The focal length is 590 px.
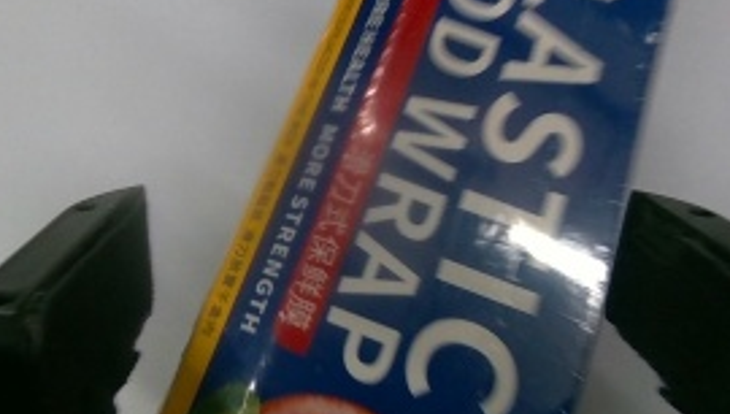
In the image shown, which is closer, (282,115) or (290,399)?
(290,399)

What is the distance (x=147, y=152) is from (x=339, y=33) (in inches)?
2.99

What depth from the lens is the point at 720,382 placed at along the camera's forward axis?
0.078 meters

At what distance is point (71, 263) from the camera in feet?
0.228

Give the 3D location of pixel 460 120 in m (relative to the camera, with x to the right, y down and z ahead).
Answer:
(0.013, -0.012, 0.085)

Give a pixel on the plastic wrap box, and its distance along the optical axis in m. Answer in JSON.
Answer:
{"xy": [479, 182], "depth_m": 0.083}

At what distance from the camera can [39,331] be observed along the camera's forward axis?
61 millimetres

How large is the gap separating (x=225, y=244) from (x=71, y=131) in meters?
0.052

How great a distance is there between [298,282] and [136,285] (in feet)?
0.087

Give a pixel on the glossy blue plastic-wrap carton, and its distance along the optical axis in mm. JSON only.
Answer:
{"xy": [504, 236], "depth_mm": 81}

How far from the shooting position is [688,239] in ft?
0.268

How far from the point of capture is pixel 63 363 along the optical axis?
66 mm

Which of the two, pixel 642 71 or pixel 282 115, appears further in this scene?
pixel 282 115

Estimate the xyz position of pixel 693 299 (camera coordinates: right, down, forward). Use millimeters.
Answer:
(43, 12, 81)

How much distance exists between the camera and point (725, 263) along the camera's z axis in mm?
77

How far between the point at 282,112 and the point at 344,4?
5.9 centimetres

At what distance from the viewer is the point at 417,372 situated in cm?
7.6

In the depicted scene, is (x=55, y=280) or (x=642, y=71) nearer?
(x=55, y=280)

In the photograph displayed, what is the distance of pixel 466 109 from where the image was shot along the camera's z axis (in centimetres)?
8.6
